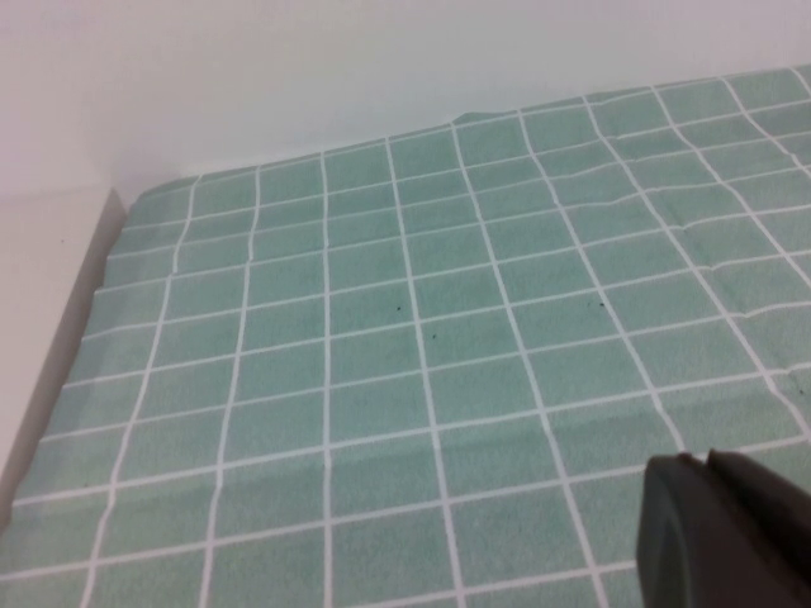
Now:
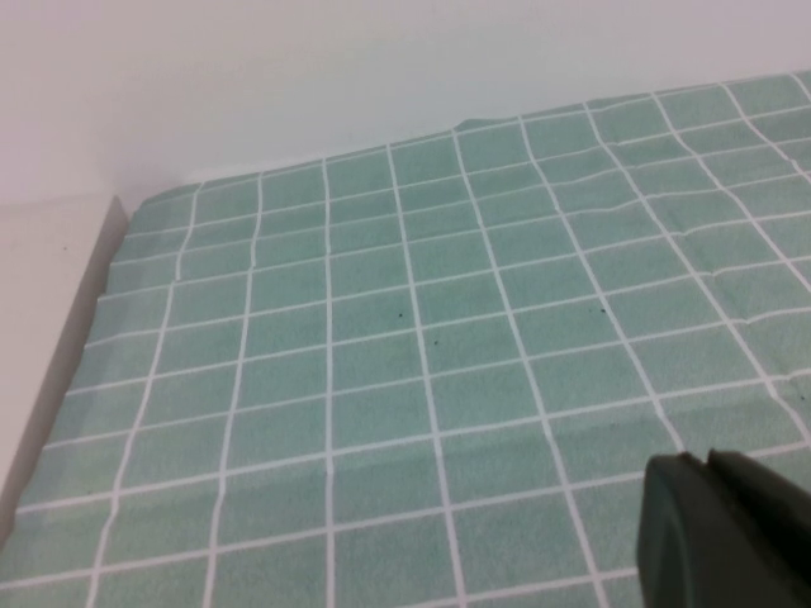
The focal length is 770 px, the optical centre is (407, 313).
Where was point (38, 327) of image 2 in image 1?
[35, 320]
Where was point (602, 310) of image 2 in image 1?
[601, 304]
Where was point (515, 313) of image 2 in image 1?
[513, 307]
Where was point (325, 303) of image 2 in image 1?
[322, 296]
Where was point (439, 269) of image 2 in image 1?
[437, 262]
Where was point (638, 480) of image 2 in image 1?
[637, 474]
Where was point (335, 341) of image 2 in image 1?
[333, 334]
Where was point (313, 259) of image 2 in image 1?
[311, 252]
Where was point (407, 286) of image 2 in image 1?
[405, 280]
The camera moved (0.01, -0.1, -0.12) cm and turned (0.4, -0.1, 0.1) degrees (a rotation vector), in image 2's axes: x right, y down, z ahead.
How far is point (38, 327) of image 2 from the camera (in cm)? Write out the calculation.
Match in image 1: (35, 320)
Lens distortion: small
Without the rotation = (35, 320) rotated by (-0.4, 0.1, -0.1) degrees = (37, 326)
Parallax in x = 37 - 38 = -1 px, too small to triangulate
Estimated depth ≈ 47.6 cm
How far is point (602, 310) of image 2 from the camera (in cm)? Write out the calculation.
Match in image 1: (601, 304)
Lens distortion: small
Without the rotation = (601, 304) rotated by (-0.4, 0.1, -0.1) degrees = (602, 309)
Parallax in y = 309 - 310 = -1 px, too small to triangulate
Estimated depth ≈ 39.9 cm
